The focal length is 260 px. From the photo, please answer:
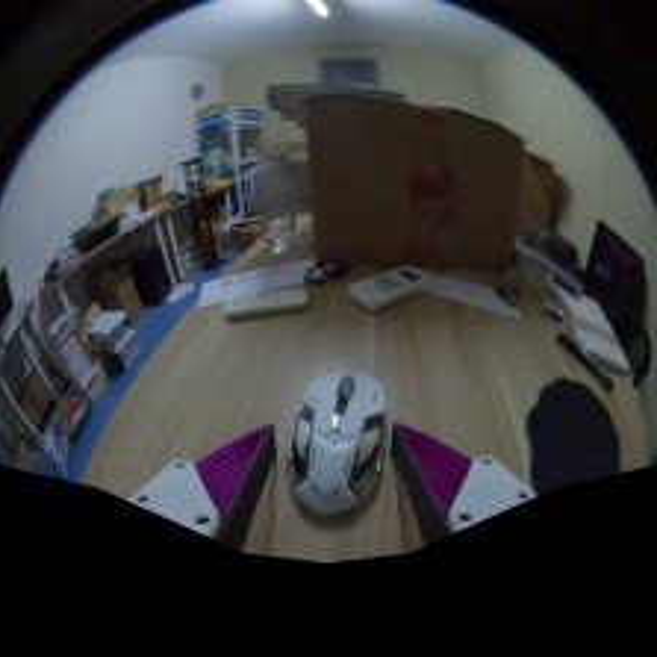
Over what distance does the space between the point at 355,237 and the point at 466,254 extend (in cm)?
21.8

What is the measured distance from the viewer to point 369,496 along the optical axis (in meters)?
0.158

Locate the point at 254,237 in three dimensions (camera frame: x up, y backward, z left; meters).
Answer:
(0.905, -2.371, 0.727)

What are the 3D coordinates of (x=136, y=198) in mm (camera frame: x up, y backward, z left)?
(1156, -1563, 1700)

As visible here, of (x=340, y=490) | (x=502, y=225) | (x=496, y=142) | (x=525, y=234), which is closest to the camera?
(x=340, y=490)

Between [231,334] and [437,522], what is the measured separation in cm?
30.9

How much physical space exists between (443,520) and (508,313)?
14.55 inches

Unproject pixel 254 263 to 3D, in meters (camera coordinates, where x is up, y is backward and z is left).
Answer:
(0.132, -0.500, 0.150)

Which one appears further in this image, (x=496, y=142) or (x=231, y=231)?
(x=231, y=231)

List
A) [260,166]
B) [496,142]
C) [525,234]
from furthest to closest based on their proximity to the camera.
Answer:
[525,234]
[260,166]
[496,142]

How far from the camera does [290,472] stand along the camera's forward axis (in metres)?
0.166

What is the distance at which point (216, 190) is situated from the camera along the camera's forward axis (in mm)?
2337

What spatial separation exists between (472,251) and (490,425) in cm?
35.2

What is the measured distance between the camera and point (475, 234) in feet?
1.302

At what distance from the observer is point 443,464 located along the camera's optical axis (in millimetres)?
98

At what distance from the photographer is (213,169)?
249.9cm

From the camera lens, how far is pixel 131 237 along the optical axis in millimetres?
1752

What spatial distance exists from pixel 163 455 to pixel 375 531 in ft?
0.628

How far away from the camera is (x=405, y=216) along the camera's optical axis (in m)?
0.389

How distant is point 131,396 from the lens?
0.755 feet

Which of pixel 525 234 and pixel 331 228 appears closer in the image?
pixel 331 228

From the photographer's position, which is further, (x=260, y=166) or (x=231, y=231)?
(x=231, y=231)

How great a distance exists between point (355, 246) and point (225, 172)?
309.2 cm
